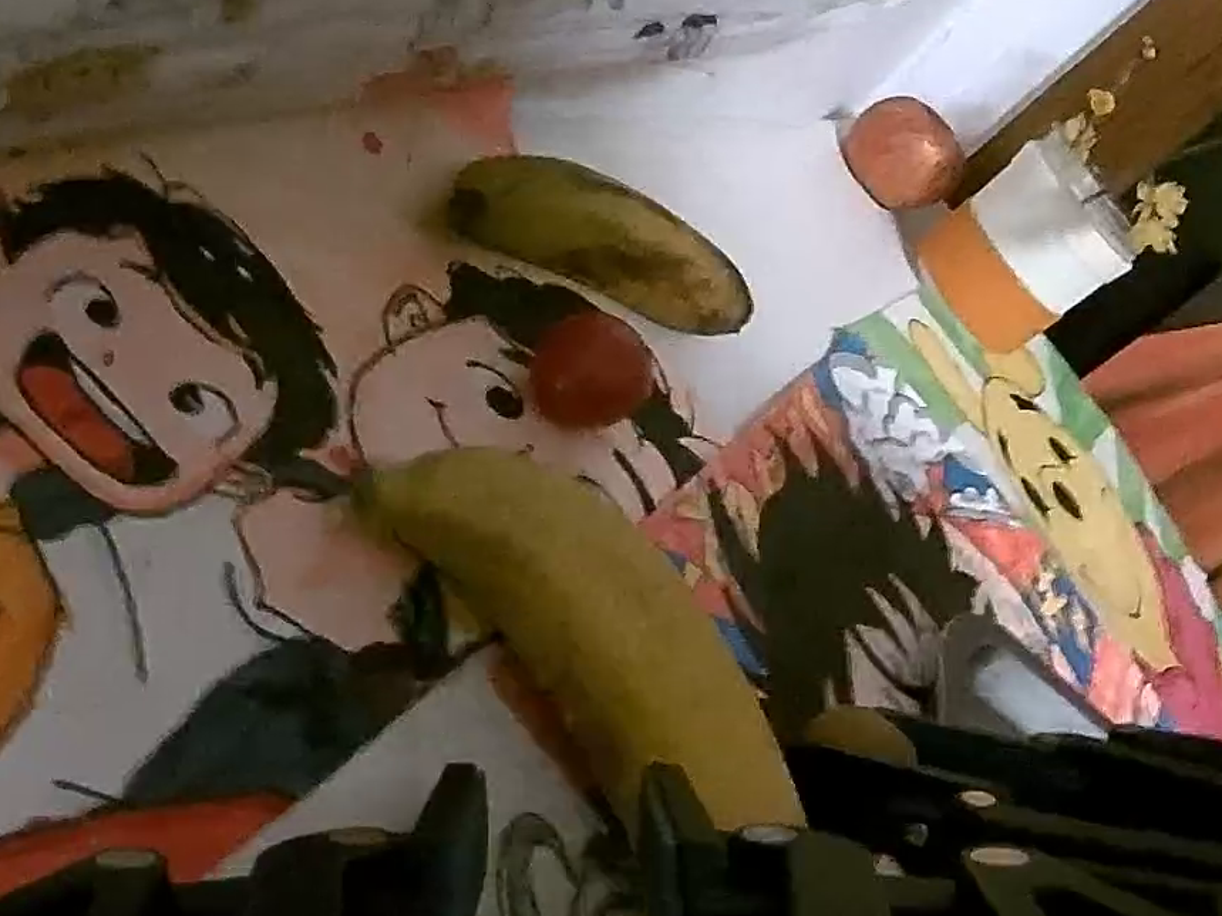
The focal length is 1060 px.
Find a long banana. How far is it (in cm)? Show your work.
Position in the image: (591, 605)
Opposite edges: (542, 685), (678, 572)
Size in pixels = sqrt((678 - 542)^2 + (685 - 572)^2) = 177 px
True size: about 3.2 cm
Distance = focal length * true size / size in pixels = 1060 * 3.2 / 177 = 19.2 cm
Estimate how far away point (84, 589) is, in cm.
15.4
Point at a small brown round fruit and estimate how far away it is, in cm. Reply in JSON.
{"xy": [898, 150], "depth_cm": 51.8}
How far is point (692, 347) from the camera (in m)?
0.32
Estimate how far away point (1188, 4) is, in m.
0.47
